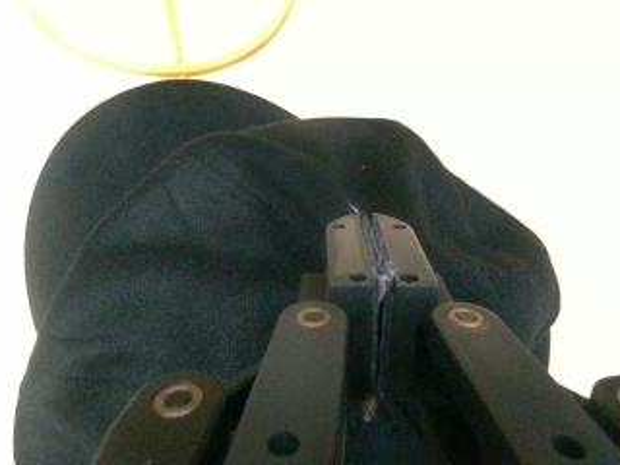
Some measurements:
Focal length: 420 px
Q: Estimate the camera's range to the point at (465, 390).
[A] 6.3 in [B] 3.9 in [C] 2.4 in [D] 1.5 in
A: C
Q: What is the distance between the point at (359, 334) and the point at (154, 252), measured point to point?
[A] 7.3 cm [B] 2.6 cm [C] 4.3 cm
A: A
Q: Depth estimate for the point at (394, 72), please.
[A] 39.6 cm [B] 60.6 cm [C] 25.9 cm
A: C
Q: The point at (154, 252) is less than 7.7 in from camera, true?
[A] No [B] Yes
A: B
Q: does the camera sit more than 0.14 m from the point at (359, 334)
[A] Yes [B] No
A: B
